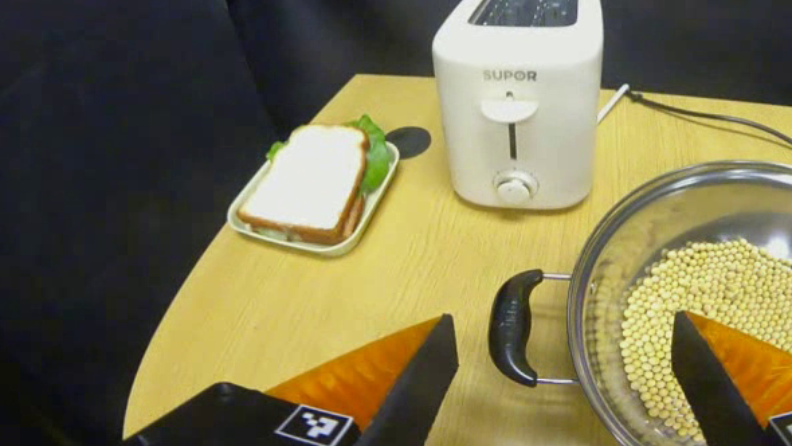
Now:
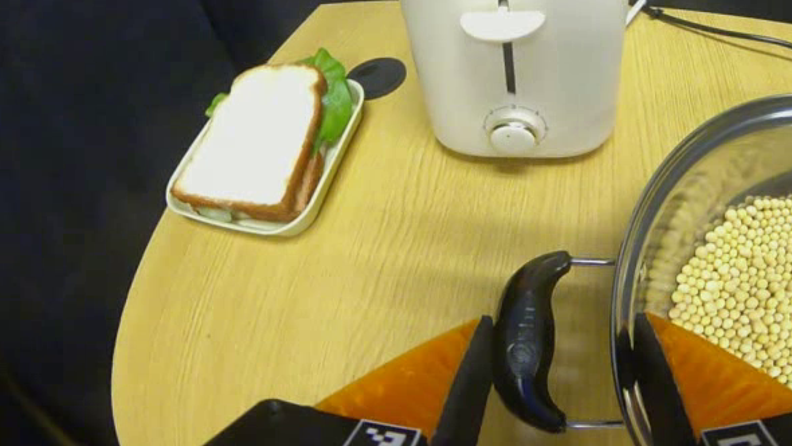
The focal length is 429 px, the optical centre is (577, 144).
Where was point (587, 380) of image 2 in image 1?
[558, 369]
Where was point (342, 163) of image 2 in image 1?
[381, 204]
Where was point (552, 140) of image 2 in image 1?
[542, 195]
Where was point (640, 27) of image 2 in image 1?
[621, 110]
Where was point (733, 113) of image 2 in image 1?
[672, 174]
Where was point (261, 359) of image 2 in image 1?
[298, 349]
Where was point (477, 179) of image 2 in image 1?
[485, 222]
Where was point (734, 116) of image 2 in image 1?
[672, 176]
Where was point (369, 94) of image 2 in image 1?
[403, 154]
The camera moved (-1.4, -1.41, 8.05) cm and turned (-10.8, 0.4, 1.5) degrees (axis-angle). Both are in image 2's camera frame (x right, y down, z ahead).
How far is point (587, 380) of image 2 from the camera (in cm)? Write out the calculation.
Match in image 1: (558, 369)
Lens distortion: too large to triangulate
Depth by eye ≈ 16.9 cm
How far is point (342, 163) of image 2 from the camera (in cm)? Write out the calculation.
Match in image 1: (381, 204)
Lens distortion: too large to triangulate
Depth by eye ≈ 24.5 cm
